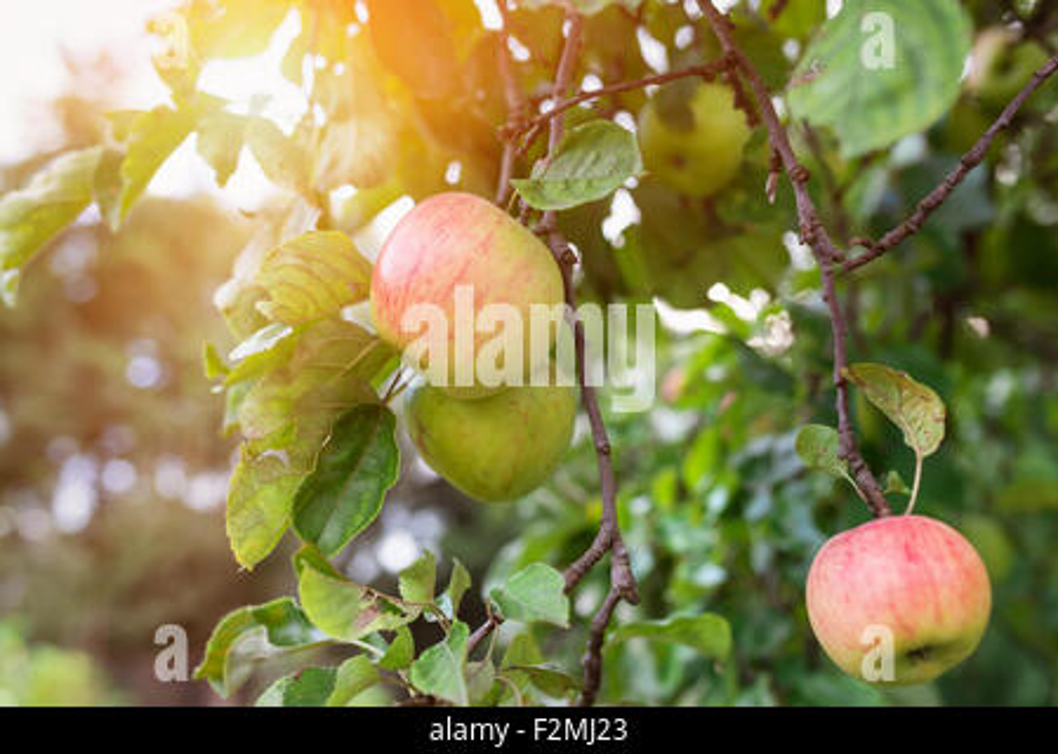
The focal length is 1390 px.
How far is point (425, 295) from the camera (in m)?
0.499
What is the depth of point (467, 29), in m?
0.637
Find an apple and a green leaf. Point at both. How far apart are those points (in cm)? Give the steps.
Apple: at (460, 288), depth ≈ 49.7 cm
Green leaf: at (349, 479), depth ≈ 52.5 cm
Gap in the image plane ≈ 8.3 cm
Depth gap = 52.5 - 49.7 = 2.8 cm
Straight-line distance = sqrt(gap in the image plane^2 + depth gap^2) = sqrt(8.3^2 + 2.8^2) = 8.8 cm
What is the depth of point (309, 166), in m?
0.579
